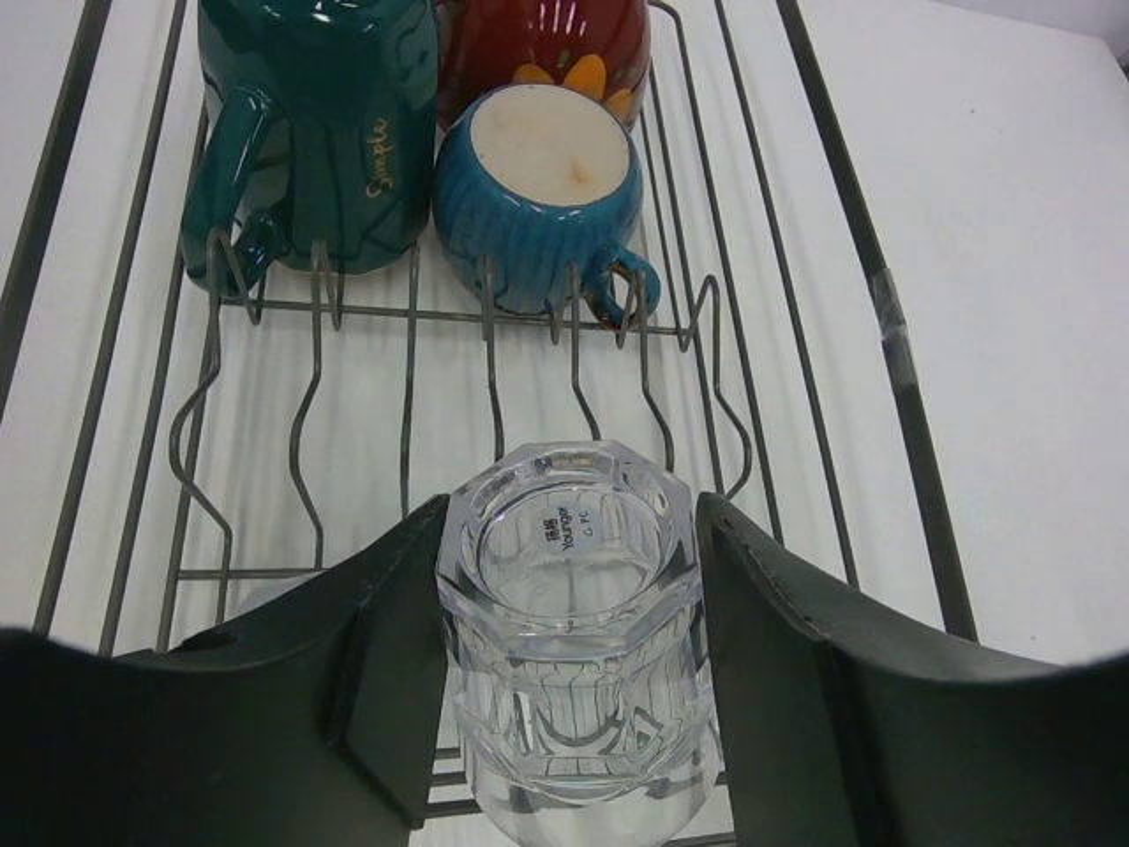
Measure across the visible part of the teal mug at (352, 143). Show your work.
Real size ≈ 7.3 cm
Edges: (210, 138), (432, 147)
Size in pixels = √((432 - 210)² + (147 - 138)²) = 222 px
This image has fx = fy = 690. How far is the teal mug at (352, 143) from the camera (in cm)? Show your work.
Depth = focal length × real size / size in pixels = 690 × 7.3 / 222 = 22.7 cm
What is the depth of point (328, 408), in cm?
28.2
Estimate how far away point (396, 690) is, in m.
0.097
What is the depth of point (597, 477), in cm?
13.5
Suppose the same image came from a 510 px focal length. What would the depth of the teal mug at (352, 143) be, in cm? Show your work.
Depth = focal length × real size / size in pixels = 510 × 7.3 / 222 = 16.8 cm
